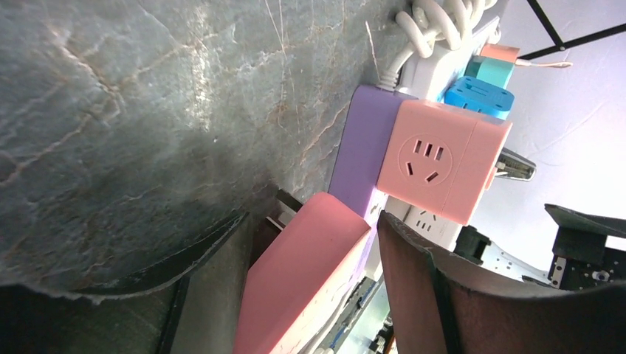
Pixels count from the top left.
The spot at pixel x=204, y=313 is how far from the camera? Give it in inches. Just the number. 3.4
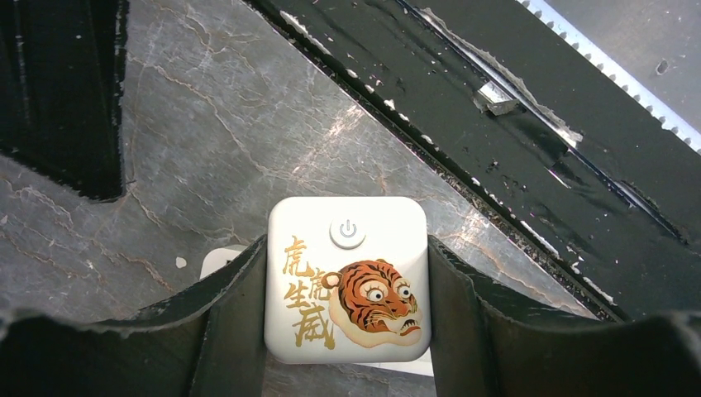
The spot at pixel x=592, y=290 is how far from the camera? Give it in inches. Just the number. 9.0
